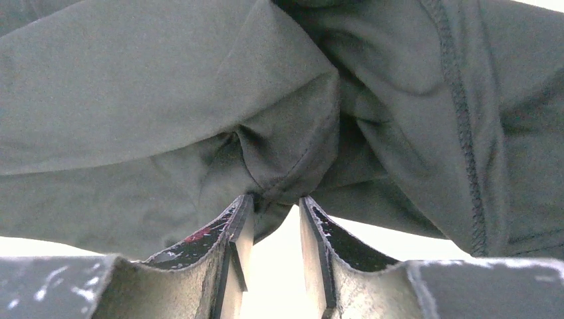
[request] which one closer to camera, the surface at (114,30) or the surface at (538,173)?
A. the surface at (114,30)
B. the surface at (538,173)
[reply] B
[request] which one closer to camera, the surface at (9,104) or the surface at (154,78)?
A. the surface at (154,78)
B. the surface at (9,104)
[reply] A
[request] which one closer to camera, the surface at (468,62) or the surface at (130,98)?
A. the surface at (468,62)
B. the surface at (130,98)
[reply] A
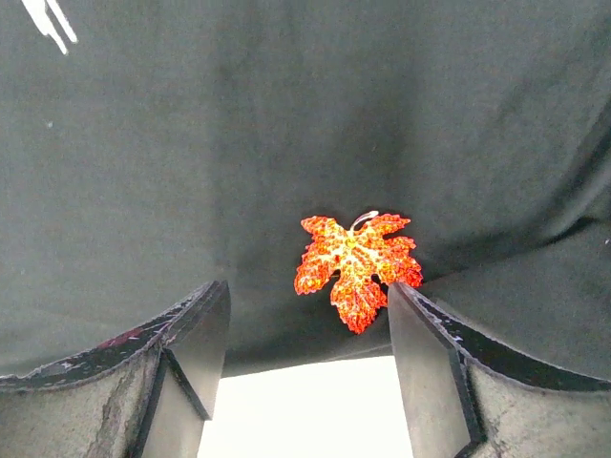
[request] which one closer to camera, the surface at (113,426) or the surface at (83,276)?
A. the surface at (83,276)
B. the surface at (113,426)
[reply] B
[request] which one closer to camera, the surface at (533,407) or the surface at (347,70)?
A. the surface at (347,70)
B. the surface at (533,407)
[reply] B
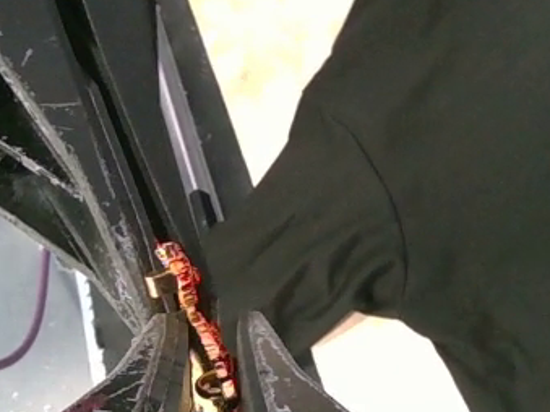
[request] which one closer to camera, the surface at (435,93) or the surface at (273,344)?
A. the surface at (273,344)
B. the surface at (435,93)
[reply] A
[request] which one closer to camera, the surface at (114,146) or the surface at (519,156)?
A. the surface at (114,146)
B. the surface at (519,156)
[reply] A
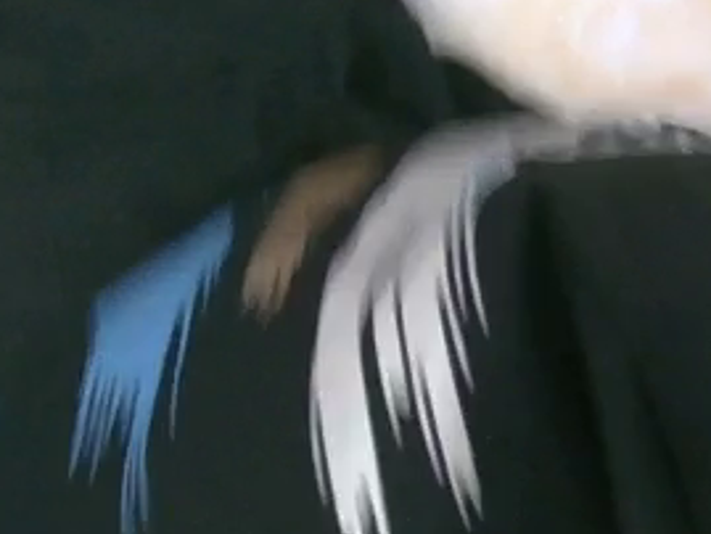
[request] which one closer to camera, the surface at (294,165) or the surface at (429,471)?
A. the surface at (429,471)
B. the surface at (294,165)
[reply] A
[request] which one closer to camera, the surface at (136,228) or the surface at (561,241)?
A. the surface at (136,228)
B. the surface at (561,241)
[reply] B
